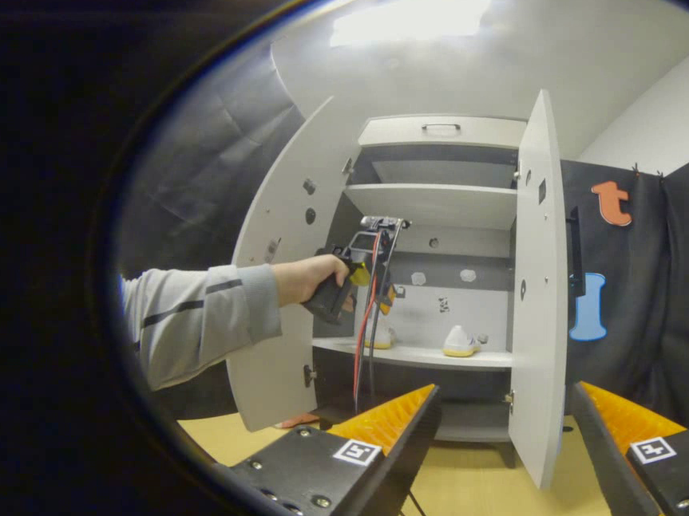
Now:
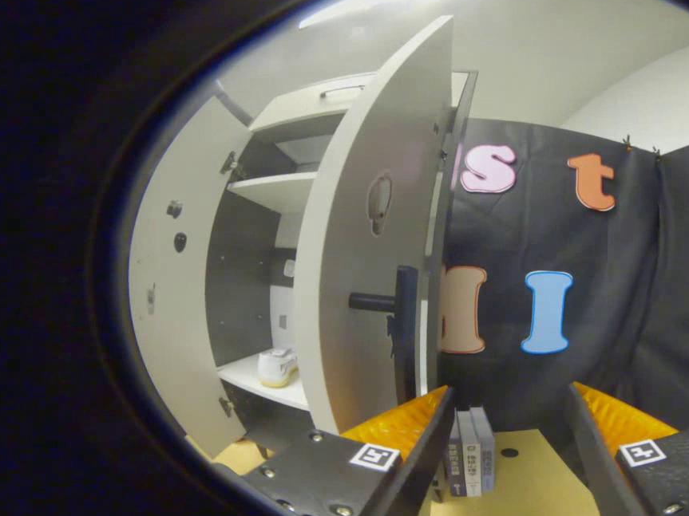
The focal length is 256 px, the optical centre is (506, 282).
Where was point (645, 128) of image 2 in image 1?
[647, 154]
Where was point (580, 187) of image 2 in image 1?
[603, 208]
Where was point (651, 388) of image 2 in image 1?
[680, 369]
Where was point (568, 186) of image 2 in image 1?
[594, 208]
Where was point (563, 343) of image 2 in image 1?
[602, 331]
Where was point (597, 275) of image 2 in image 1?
[623, 277]
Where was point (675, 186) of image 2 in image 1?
[677, 200]
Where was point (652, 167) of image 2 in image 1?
[658, 188]
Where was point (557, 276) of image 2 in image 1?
[593, 277]
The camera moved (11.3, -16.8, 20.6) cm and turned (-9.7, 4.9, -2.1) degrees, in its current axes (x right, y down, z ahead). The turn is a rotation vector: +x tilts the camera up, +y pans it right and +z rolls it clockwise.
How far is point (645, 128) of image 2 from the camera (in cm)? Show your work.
Same point in image 1: (647, 154)
Lens distortion: too large to triangulate
Depth ≈ 102.7 cm
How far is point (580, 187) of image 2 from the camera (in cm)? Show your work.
Same point in image 1: (603, 208)
Lens distortion: too large to triangulate
Depth ≈ 86.9 cm
